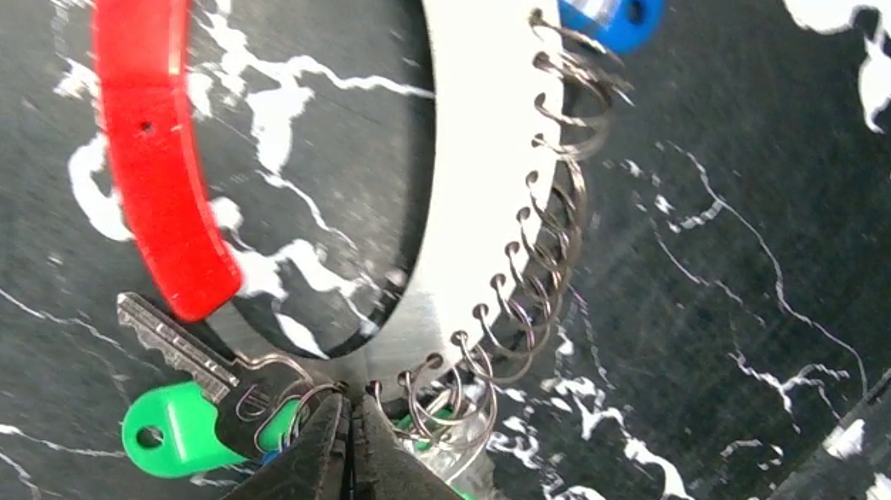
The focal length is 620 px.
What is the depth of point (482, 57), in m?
0.133
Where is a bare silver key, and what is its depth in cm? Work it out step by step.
Pixel: (253, 387)
Opposite edges: (118, 296), (275, 416)
Size in pixels = √((275 - 118)² + (416 - 296)²) = 198 px
Actual size ≈ 4.4 cm
Distance = focal length · actual size / size in pixels = 620 · 4.4 / 198 = 13.8 cm
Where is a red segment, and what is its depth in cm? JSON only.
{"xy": [139, 30], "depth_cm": 11.9}
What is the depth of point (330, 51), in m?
0.131
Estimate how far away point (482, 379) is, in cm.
15.7
